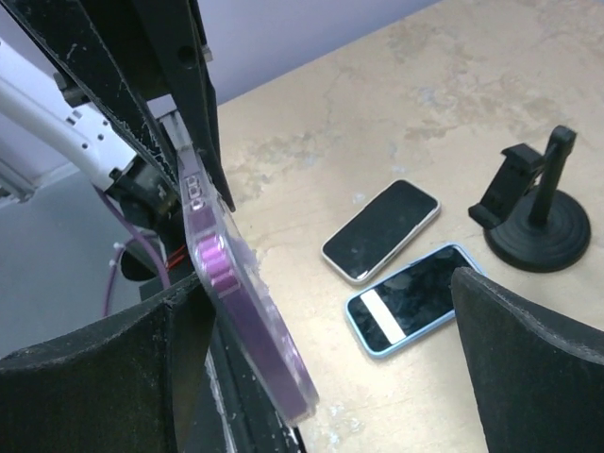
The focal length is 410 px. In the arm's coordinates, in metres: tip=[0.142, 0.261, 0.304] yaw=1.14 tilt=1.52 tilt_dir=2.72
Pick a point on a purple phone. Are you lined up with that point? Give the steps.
Purple phone: pixel (224, 260)
Where the gripper would land if lowered vertically: (410, 427)
Error right in the image: about -0.017 m
Error up in the image: about -0.020 m, after correcting for the viewing angle (in raw pixels, the point is above the landing spot)
Image right, in the arm's axes = (cos(yaw), sin(yaw)) = (cos(1.14), sin(1.14)) = (0.418, 0.909)
Image up, in the arm's axes = (-sin(yaw), cos(yaw)) = (-0.909, 0.418)
Move = error right * image right + error up * image up = -0.017 * (0.418, 0.909) + (-0.020) * (-0.909, 0.418) = (0.011, -0.024) m
Target = tip + move = (0.142, 0.261) + (0.011, -0.024) = (0.153, 0.237) m
Length of the move = sqrt(0.011^2 + (-0.024)^2) = 0.026 m
Lined up (within 0.02 m)? 0.026 >= 0.02, so no
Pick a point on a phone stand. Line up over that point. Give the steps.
Phone stand: pixel (532, 219)
Where the gripper would land if lowered vertically: (410, 427)
Error right in the image: about 0.156 m
Error up in the image: about 0.196 m
Image right, in the arm's axes = (cos(yaw), sin(yaw)) = (cos(1.14), sin(1.14)) = (0.418, 0.909)
Image up, in the arm's axes = (-sin(yaw), cos(yaw)) = (-0.909, 0.418)
Move = error right * image right + error up * image up = 0.156 * (0.418, 0.909) + 0.196 * (-0.909, 0.418) = (-0.113, 0.224) m
Target = tip + move = (0.142, 0.261) + (-0.113, 0.224) = (0.029, 0.485) m
Length of the move = sqrt((-0.113)^2 + 0.224^2) = 0.251 m
Lined up already (within 0.02 m)? 0.251 >= 0.02, so no
